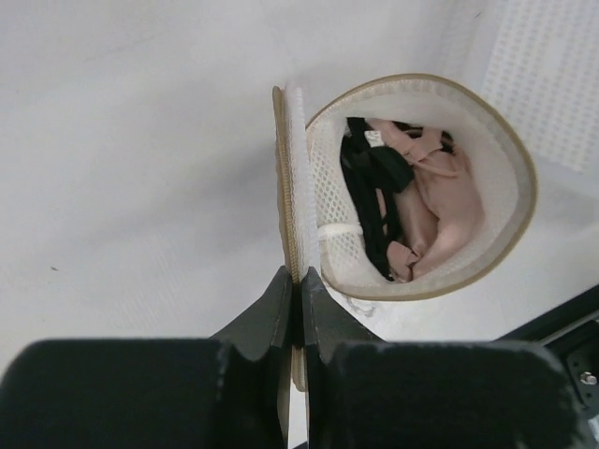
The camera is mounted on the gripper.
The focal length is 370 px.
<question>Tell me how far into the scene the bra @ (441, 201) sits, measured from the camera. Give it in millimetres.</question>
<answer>316 millimetres</answer>
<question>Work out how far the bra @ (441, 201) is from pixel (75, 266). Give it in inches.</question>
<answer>13.7 inches</answer>
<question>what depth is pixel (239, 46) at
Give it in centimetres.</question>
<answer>37.3 centimetres</answer>
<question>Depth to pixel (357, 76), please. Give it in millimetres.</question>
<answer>389 millimetres</answer>
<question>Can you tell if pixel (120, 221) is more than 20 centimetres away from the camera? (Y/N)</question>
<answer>Y</answer>
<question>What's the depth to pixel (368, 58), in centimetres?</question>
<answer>39.1 centimetres</answer>
